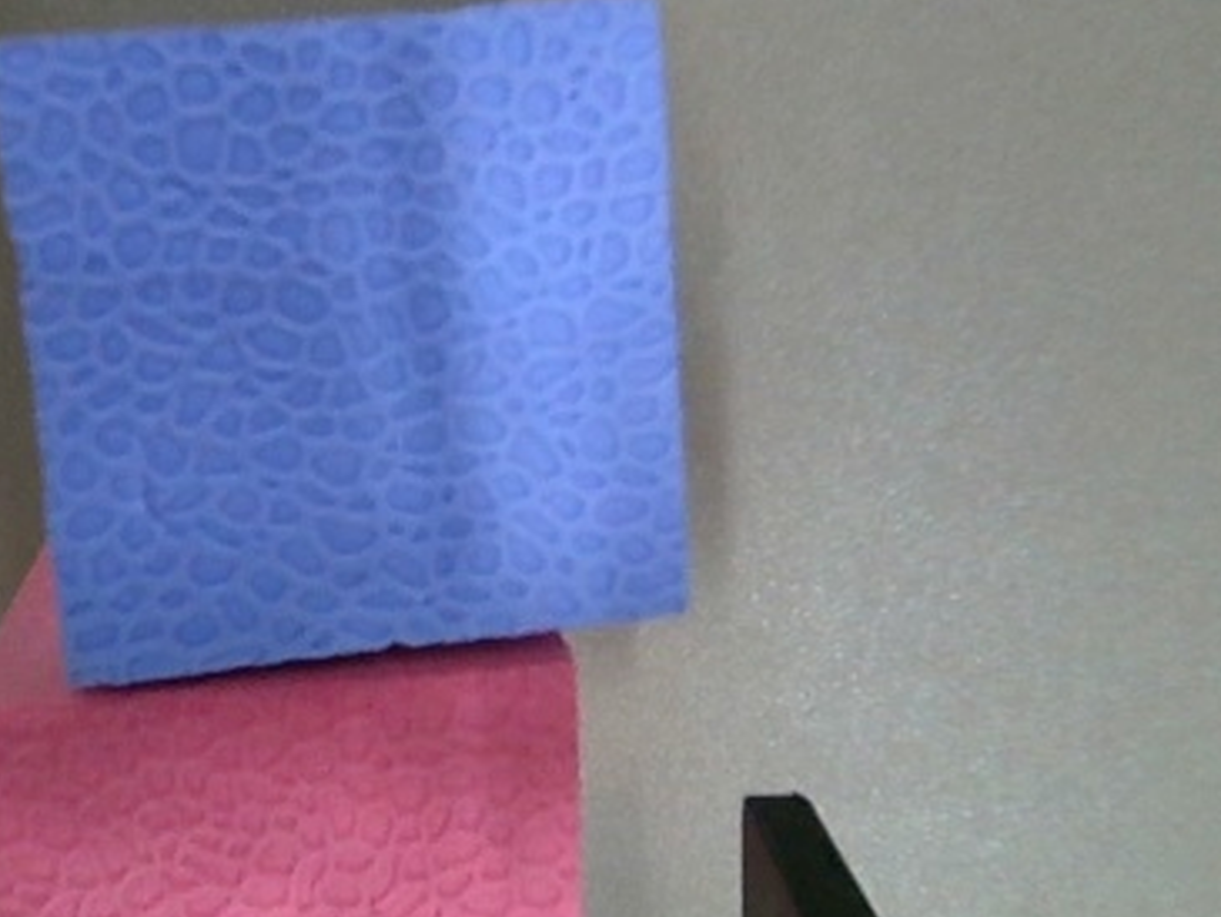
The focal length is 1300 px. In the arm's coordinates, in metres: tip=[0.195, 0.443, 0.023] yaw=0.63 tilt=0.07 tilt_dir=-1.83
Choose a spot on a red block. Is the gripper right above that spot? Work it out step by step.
Red block: at (275, 915)
Spot straight below the gripper: (364, 821)
Error right in the picture ≈ -0.003 m
Error up in the picture ≈ 0.012 m (measured in the arm's xy plane; from this camera angle, the point appears below the landing spot)
Picture right, in the arm's axes = (cos(yaw), sin(yaw)) = (cos(0.63), sin(0.63)) = (0.808, 0.589)
Picture up, in the arm's axes = (-sin(yaw), cos(yaw)) = (-0.589, 0.808)
Move = error right * picture right + error up * picture up = -0.003 * (0.808, 0.589) + 0.012 * (-0.589, 0.808) = (-0.009, 0.008) m
New position = tip + move = (0.195, 0.443) + (-0.009, 0.008) = (0.186, 0.451) m
Length of the move = sqrt((-0.009)^2 + 0.008^2) = 0.012 m
Lined up (within 0.02 m)? 0.012 < 0.02, so yes
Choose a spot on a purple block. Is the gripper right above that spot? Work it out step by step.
Purple block: at (342, 346)
Spot straight below the gripper: (364, 821)
Error right in the picture ≈ 0.004 m
Error up in the picture ≈ 0.066 m
Picture right, in the arm's axes = (cos(yaw), sin(yaw)) = (cos(0.63), sin(0.63)) = (0.808, 0.589)
Picture up, in the arm's axes = (-sin(yaw), cos(yaw)) = (-0.589, 0.808)
Move = error right * picture right + error up * picture up = 0.004 * (0.808, 0.589) + 0.066 * (-0.589, 0.808) = (-0.036, 0.056) m
New position = tip + move = (0.195, 0.443) + (-0.036, 0.056) = (0.159, 0.499) m
Length of the move = sqrt((-0.036)^2 + 0.056^2) = 0.067 m
Lined up (within 0.02 m)? 0.067 >= 0.02, so no
